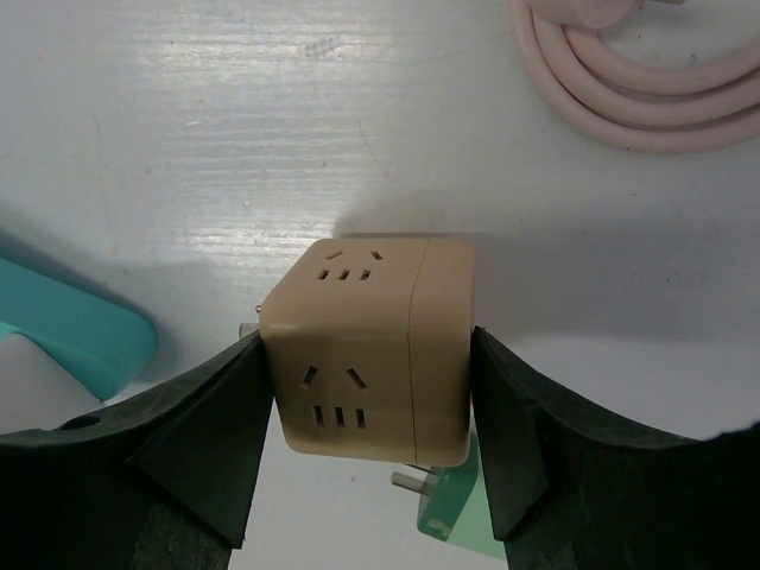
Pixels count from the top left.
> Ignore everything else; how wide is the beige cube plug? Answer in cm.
about 5.5 centimeters
